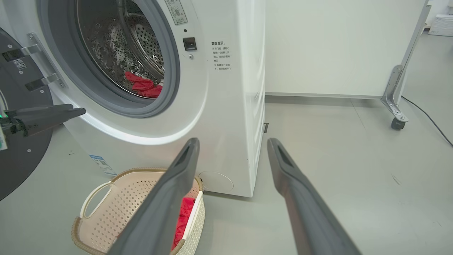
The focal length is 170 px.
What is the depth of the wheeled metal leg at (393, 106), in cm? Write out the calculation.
Real span ≈ 24.1 cm
Edges: (391, 74), (396, 129)
Span in pixels = √((396 - 391)² + (129 - 74)²) = 55 px
Depth = focal length × real span / span in pixels = 170 × 24.1 / 55 = 74.5 cm
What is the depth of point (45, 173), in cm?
75.3
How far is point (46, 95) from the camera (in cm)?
40.1
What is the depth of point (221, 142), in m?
0.407
